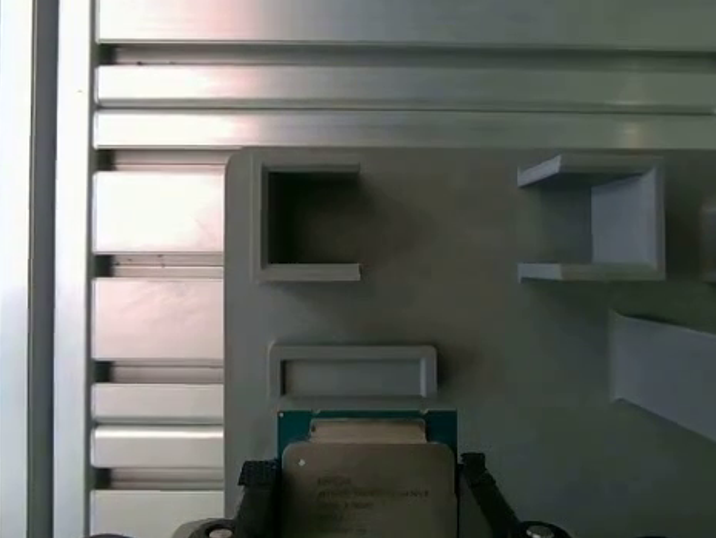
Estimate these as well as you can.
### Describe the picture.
A gripper holds a computer processor over a grey plate with raised holders, which sits on a slotted metal surface.

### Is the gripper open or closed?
Closed around an object

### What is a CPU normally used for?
Running a computer's instructions

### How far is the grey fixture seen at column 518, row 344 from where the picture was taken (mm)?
228

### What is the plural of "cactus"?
The plural of "cactus" is "cacti" or "cactuses".

